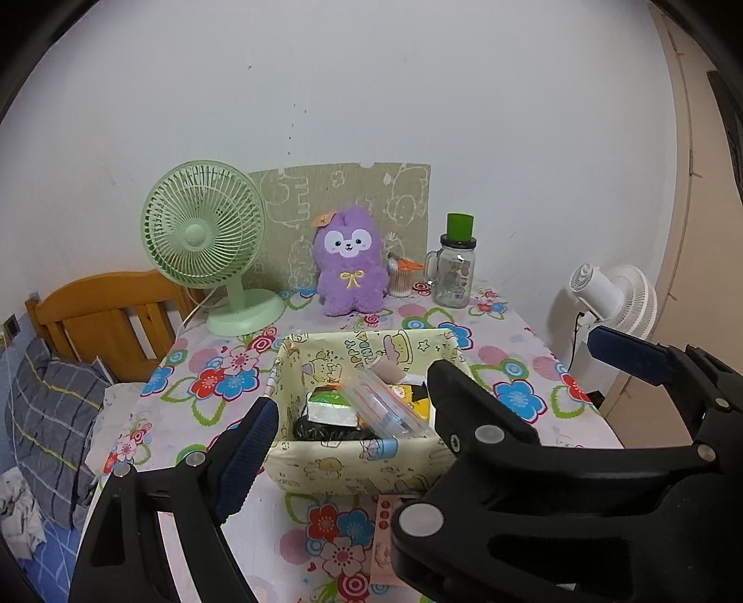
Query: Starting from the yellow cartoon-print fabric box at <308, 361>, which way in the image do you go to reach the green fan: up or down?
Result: up
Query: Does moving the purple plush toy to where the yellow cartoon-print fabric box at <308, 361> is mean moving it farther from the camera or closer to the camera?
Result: closer
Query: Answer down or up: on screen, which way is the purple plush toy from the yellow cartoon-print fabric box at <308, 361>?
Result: up
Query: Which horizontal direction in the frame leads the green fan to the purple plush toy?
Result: right
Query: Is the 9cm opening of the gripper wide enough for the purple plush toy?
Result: no
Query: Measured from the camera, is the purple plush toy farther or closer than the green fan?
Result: farther
